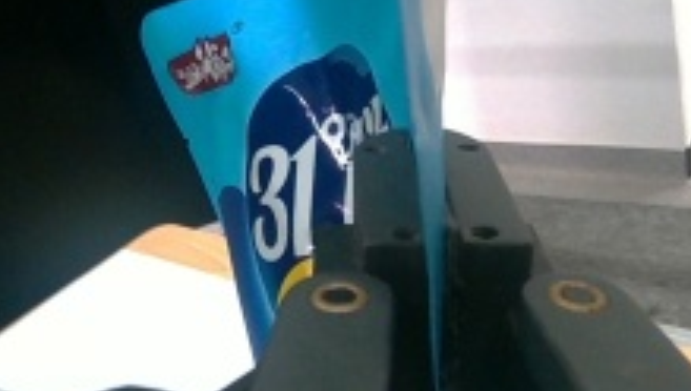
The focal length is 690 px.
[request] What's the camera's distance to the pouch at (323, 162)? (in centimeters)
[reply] 16.4 cm
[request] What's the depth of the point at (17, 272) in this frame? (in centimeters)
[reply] 137.0 cm
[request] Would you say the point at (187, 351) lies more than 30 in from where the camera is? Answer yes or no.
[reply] no
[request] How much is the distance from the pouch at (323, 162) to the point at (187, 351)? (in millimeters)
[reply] 353 mm
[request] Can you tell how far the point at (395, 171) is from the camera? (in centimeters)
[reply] 9.6 cm
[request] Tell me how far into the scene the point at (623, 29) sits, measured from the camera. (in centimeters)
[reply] 151.9 cm
